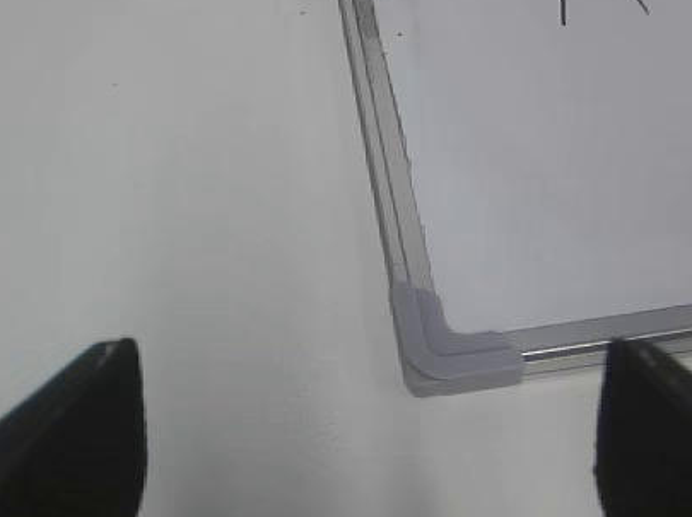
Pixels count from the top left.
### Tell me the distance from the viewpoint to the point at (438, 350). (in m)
The camera sees the point at (438, 350) at a depth of 0.367 metres.

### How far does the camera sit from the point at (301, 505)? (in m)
The camera sees the point at (301, 505) at a depth of 0.346 metres.

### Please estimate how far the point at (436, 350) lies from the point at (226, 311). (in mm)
As the crow flies, the point at (436, 350) to the point at (226, 311) is 99 millimetres.

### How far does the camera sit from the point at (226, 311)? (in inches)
Relative to the camera, the point at (226, 311) sits at a depth of 15.5 inches.

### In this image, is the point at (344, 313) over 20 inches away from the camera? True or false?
False

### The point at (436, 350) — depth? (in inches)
From where the picture was taken, the point at (436, 350) is about 14.5 inches away.

